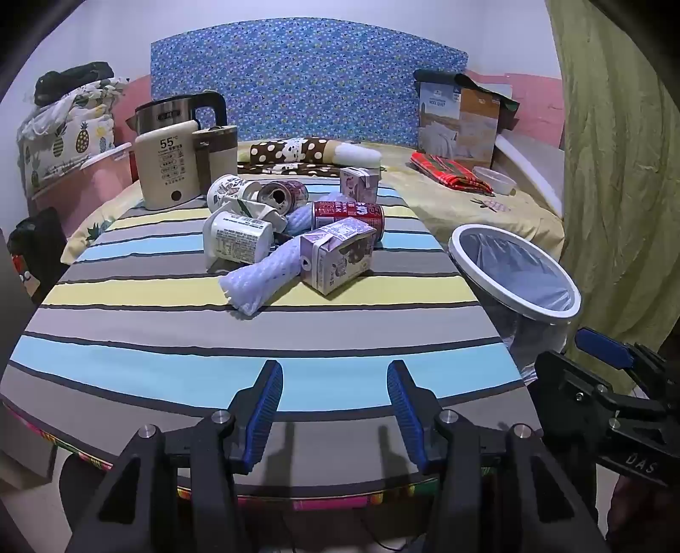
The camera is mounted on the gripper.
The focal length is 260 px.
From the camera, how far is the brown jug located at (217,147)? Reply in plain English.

The brown jug located at (217,147) sits 0.362 meters from the camera.

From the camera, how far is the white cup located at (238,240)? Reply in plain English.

The white cup located at (238,240) sits 0.243 meters from the camera.

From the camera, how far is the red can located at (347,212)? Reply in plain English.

The red can located at (347,212) sits 0.293 meters from the camera.

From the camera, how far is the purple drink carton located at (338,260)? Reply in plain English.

The purple drink carton located at (338,260) sits 0.231 meters from the camera.

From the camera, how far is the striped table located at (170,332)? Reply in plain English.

The striped table located at (170,332) sits 0.195 meters from the camera.

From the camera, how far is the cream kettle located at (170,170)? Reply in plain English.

The cream kettle located at (170,170) sits 0.366 meters from the camera.

